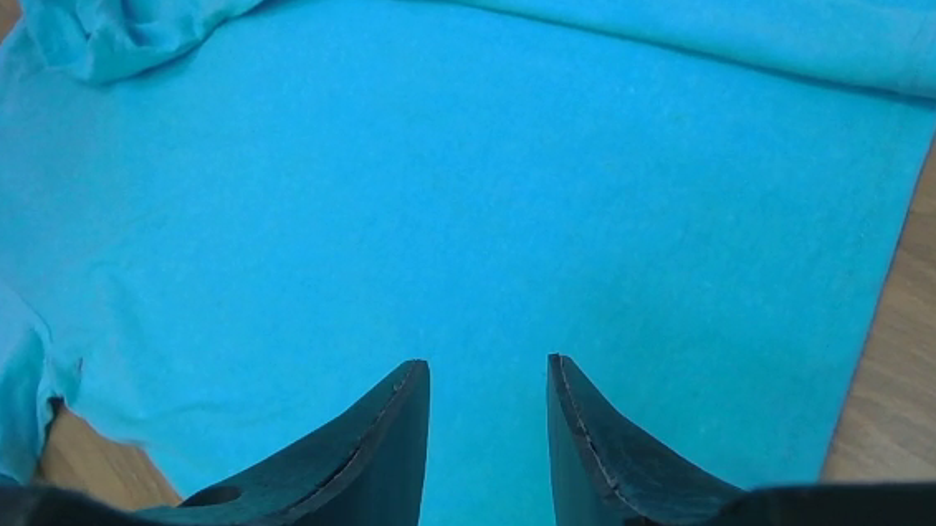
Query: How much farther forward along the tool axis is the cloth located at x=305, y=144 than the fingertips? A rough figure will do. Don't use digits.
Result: twenty centimetres
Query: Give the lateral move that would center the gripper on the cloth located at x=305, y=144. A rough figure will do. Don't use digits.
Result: ten centimetres left
